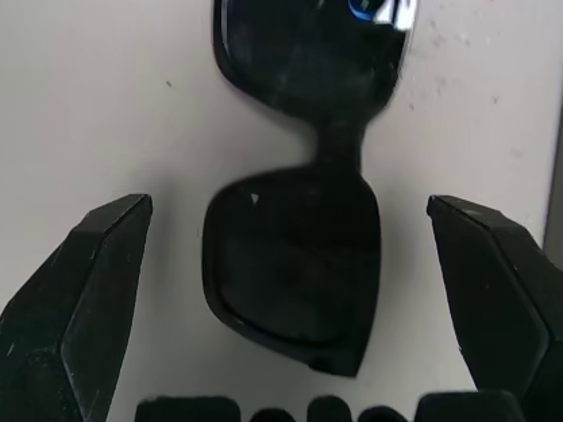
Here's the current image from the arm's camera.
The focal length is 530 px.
Is the point at (38, 332) less than 5.1 in from the camera?
yes
Is the point at (338, 371) farther from the camera than the point at (126, 246), or is it the other way around? Use a full sentence.
Between the point at (338, 371) and the point at (126, 246), the more distant from the lens is the point at (338, 371).
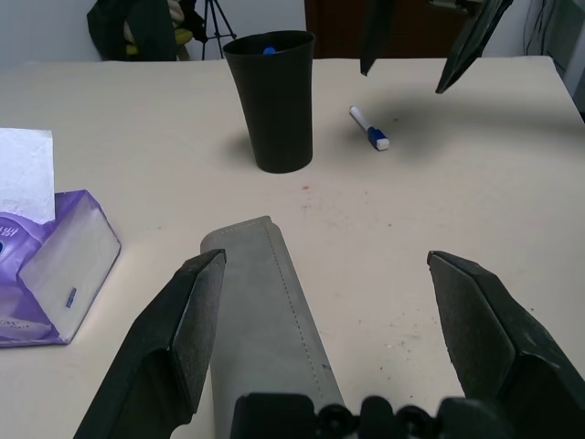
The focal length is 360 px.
Is the point at (480, 247) less than 4.1 in from the camera?
no
Is the point at (392, 172) farther from the camera than the point at (174, 27), or is it the other way around? Use a full sentence.
Between the point at (392, 172) and the point at (174, 27), the more distant from the lens is the point at (174, 27).
